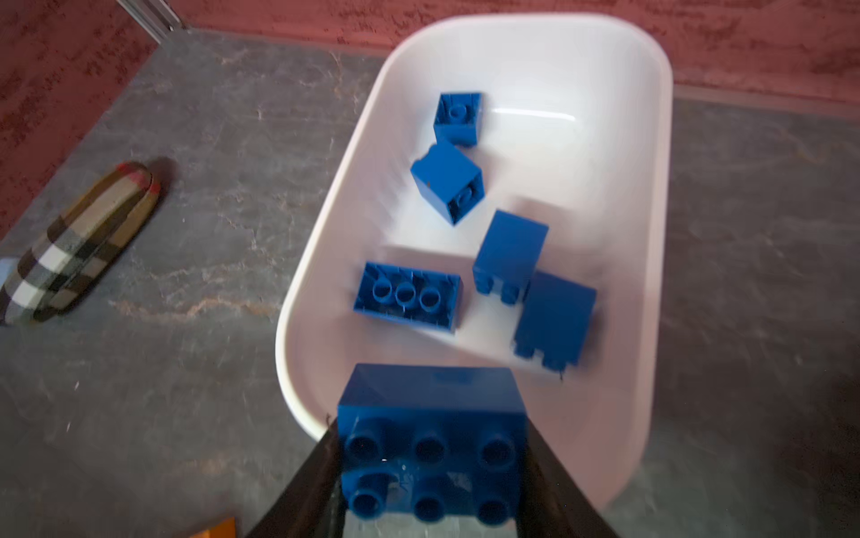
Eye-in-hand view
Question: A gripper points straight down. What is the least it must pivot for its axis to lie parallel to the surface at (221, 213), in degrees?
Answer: 90°.

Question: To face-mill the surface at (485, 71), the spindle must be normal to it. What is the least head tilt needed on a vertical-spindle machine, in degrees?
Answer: 80°.

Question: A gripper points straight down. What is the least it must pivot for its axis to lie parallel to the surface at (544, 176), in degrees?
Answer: 88°.

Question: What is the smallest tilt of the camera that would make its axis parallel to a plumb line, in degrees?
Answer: 23°.

